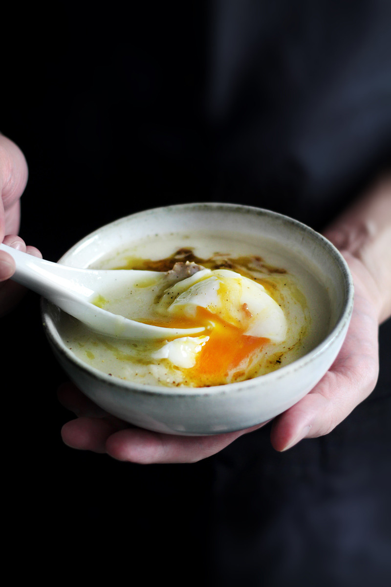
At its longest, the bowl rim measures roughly 13.3 centimetres.
